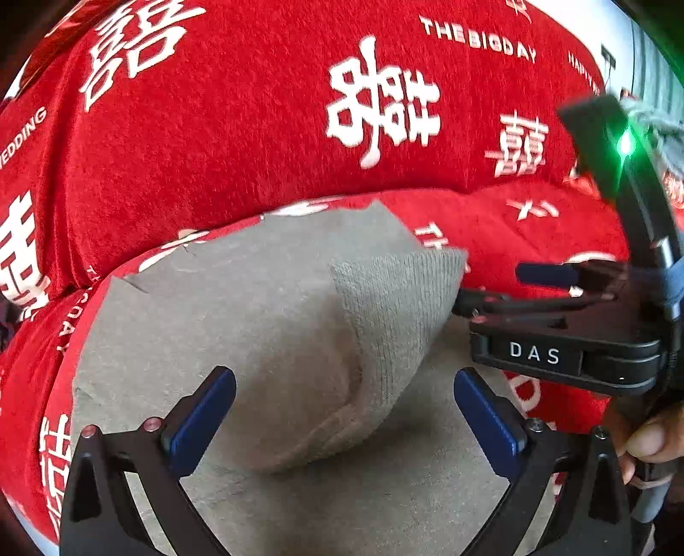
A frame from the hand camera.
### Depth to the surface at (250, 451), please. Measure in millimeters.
138 mm

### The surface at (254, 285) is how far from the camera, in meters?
0.254 m

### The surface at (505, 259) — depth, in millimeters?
272 mm

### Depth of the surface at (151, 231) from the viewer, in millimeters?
334 mm

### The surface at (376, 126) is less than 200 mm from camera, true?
no

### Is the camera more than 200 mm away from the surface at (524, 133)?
yes

